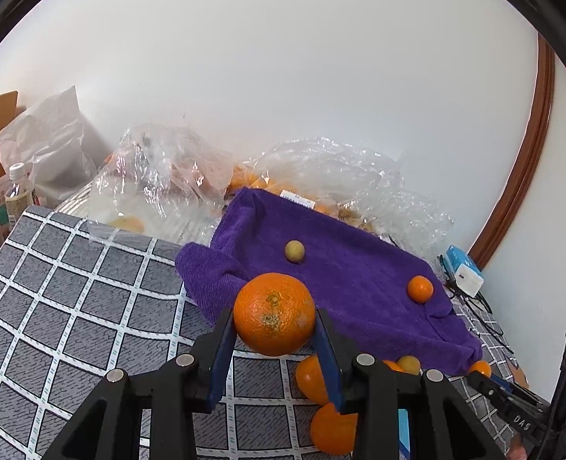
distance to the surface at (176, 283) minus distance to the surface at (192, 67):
-165mm
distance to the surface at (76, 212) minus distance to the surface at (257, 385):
63mm
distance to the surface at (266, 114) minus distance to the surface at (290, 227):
72mm
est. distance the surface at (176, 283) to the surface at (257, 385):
109mm
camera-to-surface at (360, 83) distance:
389mm
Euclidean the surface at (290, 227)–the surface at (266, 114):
229mm
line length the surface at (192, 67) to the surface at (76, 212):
332mm
